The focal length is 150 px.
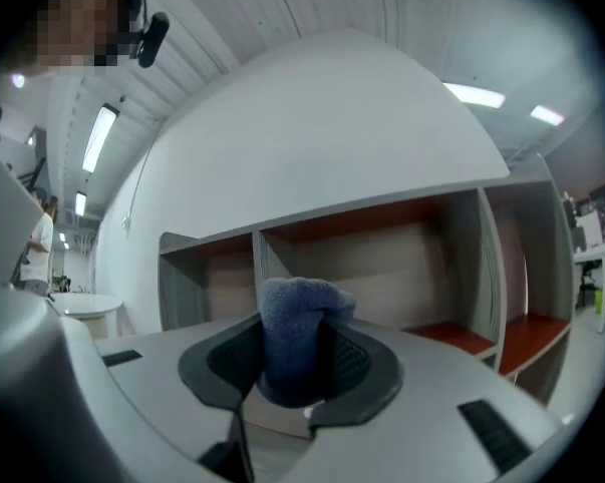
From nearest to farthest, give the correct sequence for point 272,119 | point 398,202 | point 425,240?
point 398,202, point 425,240, point 272,119

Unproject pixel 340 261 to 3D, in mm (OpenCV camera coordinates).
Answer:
(77, 39, 299)

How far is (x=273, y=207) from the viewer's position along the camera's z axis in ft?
1.207

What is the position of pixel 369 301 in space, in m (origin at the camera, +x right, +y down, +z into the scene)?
(0.129, 0.115, 0.268)

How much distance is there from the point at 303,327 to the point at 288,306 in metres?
0.018

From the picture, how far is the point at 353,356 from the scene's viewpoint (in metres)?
0.065

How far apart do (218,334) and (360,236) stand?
284mm

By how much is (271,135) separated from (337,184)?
293 millimetres

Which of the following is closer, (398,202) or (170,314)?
(398,202)

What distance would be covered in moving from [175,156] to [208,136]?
0.308m

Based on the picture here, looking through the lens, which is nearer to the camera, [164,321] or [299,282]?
[299,282]

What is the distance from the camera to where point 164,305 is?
0.275 metres

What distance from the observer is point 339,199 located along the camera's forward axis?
1.053 ft

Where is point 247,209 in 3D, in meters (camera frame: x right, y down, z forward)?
(-0.150, -0.087, 0.393)

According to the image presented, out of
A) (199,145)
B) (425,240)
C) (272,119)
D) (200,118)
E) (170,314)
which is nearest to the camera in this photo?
(425,240)

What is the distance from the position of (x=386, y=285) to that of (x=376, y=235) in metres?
0.097

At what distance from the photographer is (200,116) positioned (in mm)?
664

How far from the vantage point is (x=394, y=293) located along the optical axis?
25.6cm

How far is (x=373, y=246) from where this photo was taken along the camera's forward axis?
0.927ft

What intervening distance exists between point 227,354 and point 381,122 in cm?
52.1

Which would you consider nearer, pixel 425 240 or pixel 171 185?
pixel 425 240

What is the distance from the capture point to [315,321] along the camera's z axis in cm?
8.6

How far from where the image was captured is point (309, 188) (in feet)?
1.139
